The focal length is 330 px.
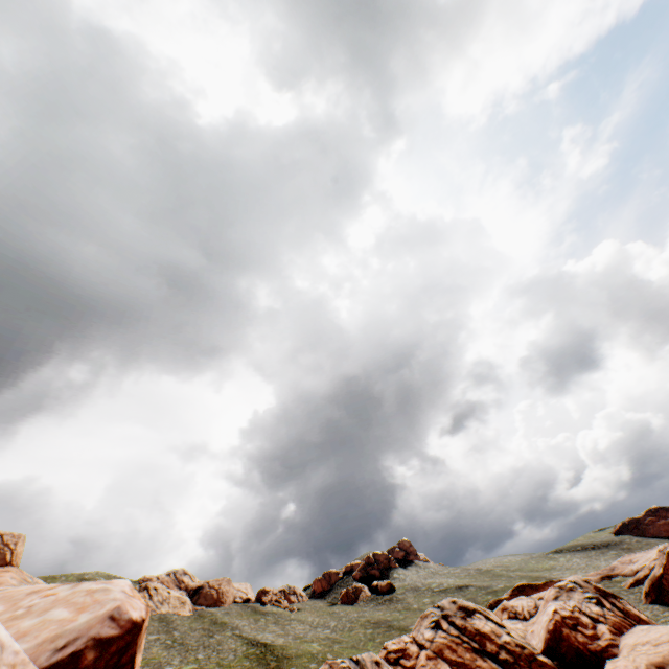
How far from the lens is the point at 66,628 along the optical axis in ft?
30.0

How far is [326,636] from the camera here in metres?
54.2

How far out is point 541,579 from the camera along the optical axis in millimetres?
63688

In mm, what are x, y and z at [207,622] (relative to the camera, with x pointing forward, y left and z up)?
(60969, 23149, -52490)

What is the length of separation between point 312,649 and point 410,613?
21396mm

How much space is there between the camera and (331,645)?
49219mm

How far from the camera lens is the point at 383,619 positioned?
58812 mm

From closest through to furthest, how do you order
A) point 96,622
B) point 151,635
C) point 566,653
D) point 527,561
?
point 96,622
point 566,653
point 151,635
point 527,561

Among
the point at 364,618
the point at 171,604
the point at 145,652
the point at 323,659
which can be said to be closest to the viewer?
the point at 323,659

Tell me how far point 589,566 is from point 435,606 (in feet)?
160

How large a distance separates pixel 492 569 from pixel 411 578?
19.6 meters

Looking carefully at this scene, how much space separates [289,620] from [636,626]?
54.1m

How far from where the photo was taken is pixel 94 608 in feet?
32.8

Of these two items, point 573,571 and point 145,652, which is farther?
point 573,571

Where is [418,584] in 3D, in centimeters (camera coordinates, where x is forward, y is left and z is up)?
(7412, -1865, -5548)

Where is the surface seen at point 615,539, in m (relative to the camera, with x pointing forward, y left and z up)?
(76.69, -64.35, -47.09)

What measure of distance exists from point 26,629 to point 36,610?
1133 mm

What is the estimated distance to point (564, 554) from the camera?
77.6 metres

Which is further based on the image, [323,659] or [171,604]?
[171,604]

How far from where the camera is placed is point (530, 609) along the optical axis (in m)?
45.9

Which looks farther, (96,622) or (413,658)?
(413,658)

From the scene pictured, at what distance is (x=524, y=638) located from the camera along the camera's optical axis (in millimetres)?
37469

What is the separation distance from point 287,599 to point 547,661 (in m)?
63.0
